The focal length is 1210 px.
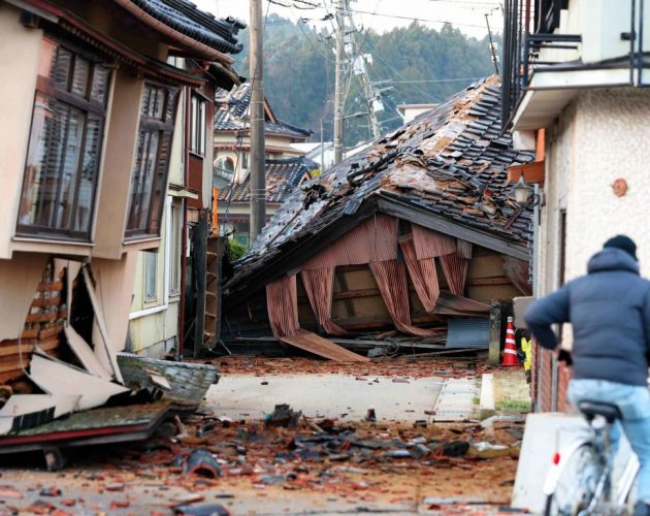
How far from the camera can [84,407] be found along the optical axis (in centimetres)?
1150

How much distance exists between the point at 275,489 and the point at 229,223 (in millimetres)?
50861

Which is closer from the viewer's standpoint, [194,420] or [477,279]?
[194,420]

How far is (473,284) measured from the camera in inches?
957

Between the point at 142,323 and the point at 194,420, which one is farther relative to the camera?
the point at 142,323

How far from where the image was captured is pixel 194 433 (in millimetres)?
12758

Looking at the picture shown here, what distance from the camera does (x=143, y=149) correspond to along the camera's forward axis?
13844 millimetres

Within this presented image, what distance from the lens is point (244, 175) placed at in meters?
59.1

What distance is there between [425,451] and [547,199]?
11.7 feet

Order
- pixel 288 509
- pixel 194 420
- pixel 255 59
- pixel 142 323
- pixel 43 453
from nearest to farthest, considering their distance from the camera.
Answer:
1. pixel 288 509
2. pixel 43 453
3. pixel 194 420
4. pixel 142 323
5. pixel 255 59

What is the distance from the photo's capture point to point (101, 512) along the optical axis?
855 centimetres

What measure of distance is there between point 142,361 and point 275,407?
185cm

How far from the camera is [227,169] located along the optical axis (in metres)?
59.0

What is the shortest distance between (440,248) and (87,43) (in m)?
13.7

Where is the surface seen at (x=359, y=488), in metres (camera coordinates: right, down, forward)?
(0.28, 1.85, 9.69)

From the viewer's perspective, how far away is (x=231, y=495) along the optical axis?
9242mm

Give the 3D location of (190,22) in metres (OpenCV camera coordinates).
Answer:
(-1.60, -2.80, 14.30)

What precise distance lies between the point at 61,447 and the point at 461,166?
17.7m

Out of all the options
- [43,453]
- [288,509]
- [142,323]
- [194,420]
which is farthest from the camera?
[142,323]

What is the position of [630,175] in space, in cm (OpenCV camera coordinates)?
(236, -63, 932)

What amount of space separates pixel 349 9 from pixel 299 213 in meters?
16.0

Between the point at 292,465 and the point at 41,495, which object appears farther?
the point at 292,465

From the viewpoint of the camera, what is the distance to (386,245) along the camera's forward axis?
24531mm
